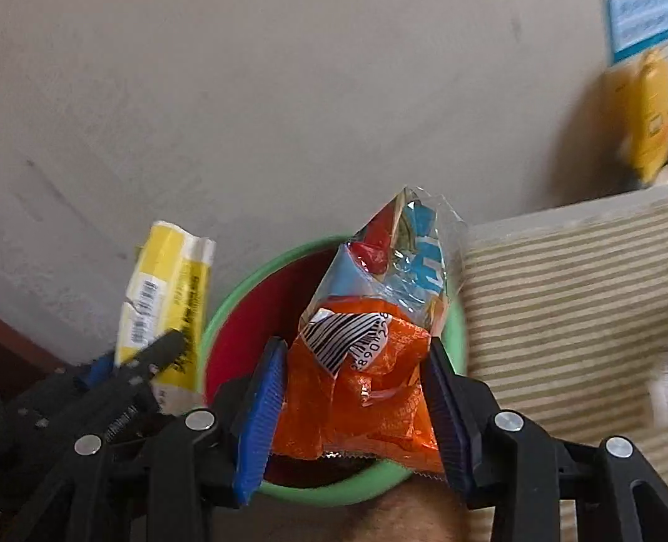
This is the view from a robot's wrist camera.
Q: What distance separates the surface at x=603, y=144 from the camera?
A: 56.8 cm
Q: The surface at x=131, y=476 — depth?
A: 6.3 cm
Q: the surface at x=213, y=276 vs the surface at x=183, y=243, which is further away
A: the surface at x=213, y=276
Q: Give me the depth of the surface at x=529, y=283.
A: 28.0 cm
Q: What's nearer the camera in this picture, the surface at x=249, y=40 or the surface at x=486, y=351?
A: the surface at x=486, y=351
Q: The surface at x=603, y=144 and the surface at x=213, y=276: distance?
A: 72.5 cm
